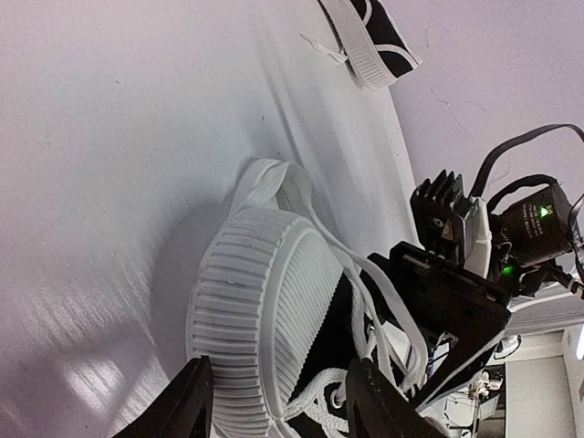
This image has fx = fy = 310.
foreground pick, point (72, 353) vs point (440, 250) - point (72, 353)
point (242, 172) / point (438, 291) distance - 136 mm
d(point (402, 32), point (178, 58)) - 577 mm
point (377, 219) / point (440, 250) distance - 154 mm
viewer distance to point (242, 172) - 158 mm
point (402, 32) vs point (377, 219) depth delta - 187 mm
